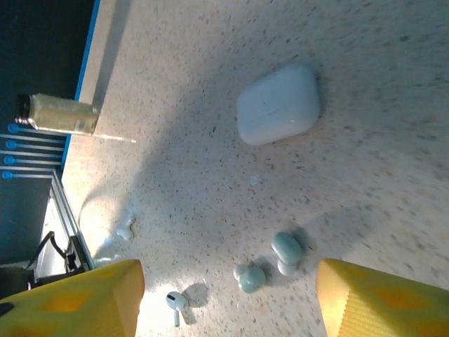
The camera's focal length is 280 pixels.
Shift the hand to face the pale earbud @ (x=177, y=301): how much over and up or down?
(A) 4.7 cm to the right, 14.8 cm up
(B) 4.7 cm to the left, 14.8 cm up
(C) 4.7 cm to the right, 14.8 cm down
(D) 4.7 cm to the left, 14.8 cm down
D
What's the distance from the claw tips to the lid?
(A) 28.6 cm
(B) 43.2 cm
B
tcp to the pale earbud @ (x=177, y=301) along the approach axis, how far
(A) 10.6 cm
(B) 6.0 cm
A
